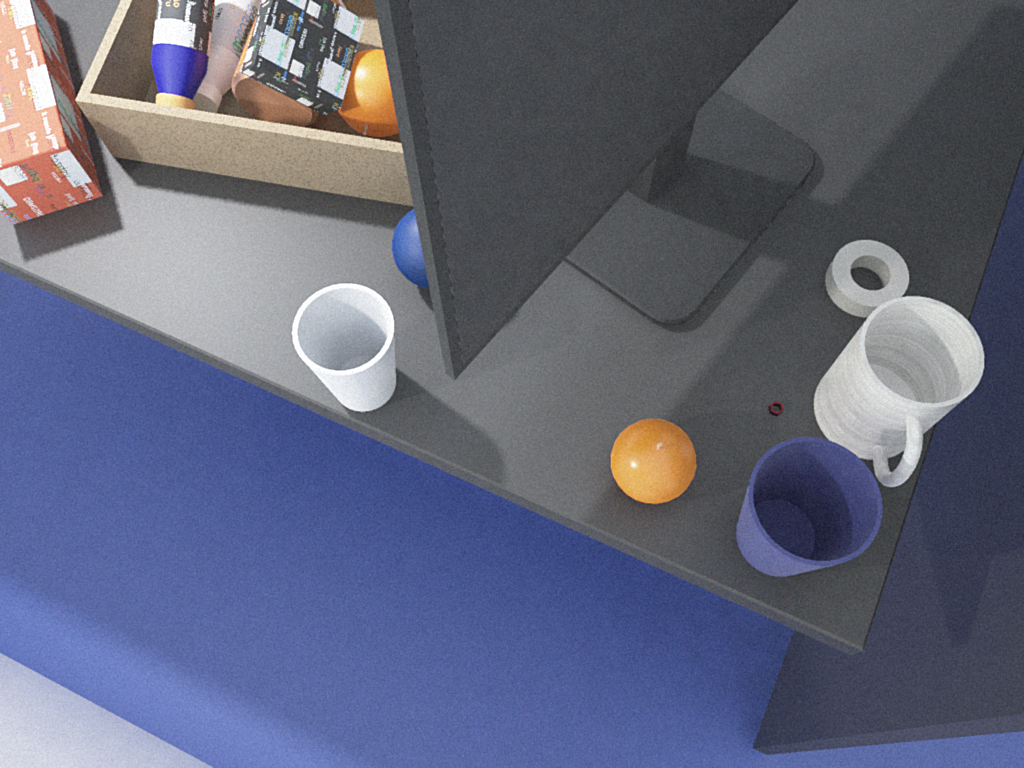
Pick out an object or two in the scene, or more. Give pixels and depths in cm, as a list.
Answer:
- box [304, 50]: 74.9 cm

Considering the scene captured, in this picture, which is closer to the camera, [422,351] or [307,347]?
[307,347]

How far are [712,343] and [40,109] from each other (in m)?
0.57

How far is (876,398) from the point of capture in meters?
0.64

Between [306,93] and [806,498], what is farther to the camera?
[306,93]

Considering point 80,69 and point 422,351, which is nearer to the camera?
point 422,351

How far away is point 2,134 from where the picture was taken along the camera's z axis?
0.76 m

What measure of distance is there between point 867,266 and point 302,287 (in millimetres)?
464

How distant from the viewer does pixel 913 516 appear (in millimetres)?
1017

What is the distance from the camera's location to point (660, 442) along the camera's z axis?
2.169ft

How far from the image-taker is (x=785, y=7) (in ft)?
2.43

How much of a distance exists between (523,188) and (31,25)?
1.730 feet

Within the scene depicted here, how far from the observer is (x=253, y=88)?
0.79 m

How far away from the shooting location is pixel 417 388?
751mm

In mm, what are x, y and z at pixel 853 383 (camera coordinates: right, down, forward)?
(235, 0, 658)

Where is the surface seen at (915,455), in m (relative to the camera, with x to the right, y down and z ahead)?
(0.266, 0.047, 0.632)

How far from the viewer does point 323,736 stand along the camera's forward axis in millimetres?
1318

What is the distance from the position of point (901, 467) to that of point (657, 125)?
0.933 ft
